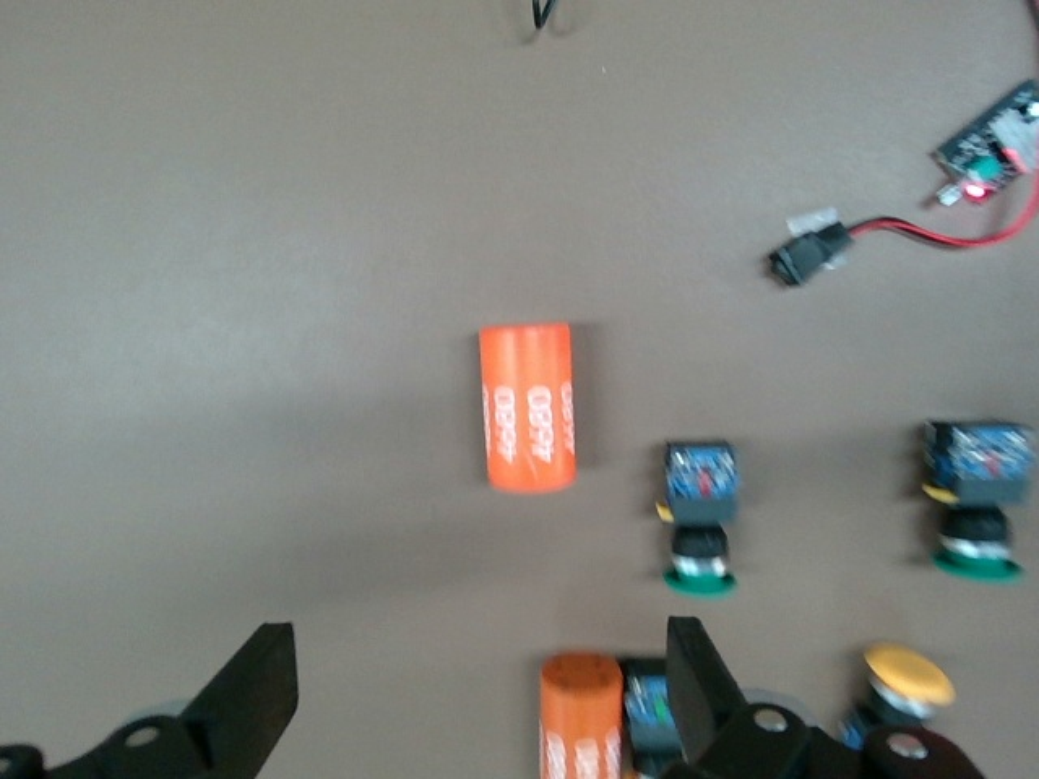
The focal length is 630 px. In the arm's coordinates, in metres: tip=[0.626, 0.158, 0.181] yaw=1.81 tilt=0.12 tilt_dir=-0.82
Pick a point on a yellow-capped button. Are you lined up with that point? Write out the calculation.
Yellow-capped button: pixel (903, 669)
Where the gripper would land: (534, 478)
Offset right in the image ≈ 0.191 m
Offset up in the image ≈ -0.108 m
Image right, in the arm's axes = (cos(yaw), sin(yaw)) = (cos(1.81), sin(1.81)) = (-0.237, 0.972)
Image up, in the arm's axes = (-sin(yaw), cos(yaw)) = (-0.972, -0.237)
Move = offset right · image right + offset up · image up = 0.191 · (-0.237, 0.972) + (-0.108) · (-0.972, -0.237) = (0.060, 0.211) m
Target = tip + move = (0.626, 0.158) + (0.060, 0.211) = (0.686, 0.369) m
Length of the move = √(0.060² + 0.211²) = 0.219 m
Lined up (within 0.02 m)? 0.219 ≥ 0.02, so no
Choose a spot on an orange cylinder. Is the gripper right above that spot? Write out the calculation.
Orange cylinder: pixel (525, 357)
Where the gripper would land: (534, 478)
Offset right in the image ≈ -0.004 m
Offset up in the image ≈ 0.060 m
Image right, in the arm's axes = (cos(yaw), sin(yaw)) = (cos(1.81), sin(1.81)) = (-0.237, 0.972)
Image up, in the arm's axes = (-sin(yaw), cos(yaw)) = (-0.972, -0.237)
Move = offset right · image right + offset up · image up = -0.004 · (-0.237, 0.972) + 0.060 · (-0.972, -0.237) = (-0.057, -0.018) m
Target = tip + move = (0.626, 0.158) + (-0.057, -0.018) = (0.569, 0.140) m
Length of the move = √((-0.057)² + (-0.018)²) = 0.060 m
Lined up (within 0.02 m)? 0.060 ≥ 0.02, so no
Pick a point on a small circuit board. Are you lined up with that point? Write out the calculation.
Small circuit board: pixel (991, 153)
Where the gripper would land: (534, 478)
Offset right in the image ≈ 0.222 m
Offset up in the image ≈ 0.154 m
Image right, in the arm's axes = (cos(yaw), sin(yaw)) = (cos(1.81), sin(1.81)) = (-0.237, 0.972)
Image up, in the arm's axes = (-sin(yaw), cos(yaw)) = (-0.972, -0.237)
Move = offset right · image right + offset up · image up = 0.222 · (-0.237, 0.972) + 0.154 · (-0.972, -0.237) = (-0.202, 0.179) m
Target = tip + move = (0.626, 0.158) + (-0.202, 0.179) = (0.424, 0.337) m
Length of the move = √((-0.202)² + 0.179²) = 0.270 m
Lined up (within 0.02 m)? 0.270 ≥ 0.02, so no
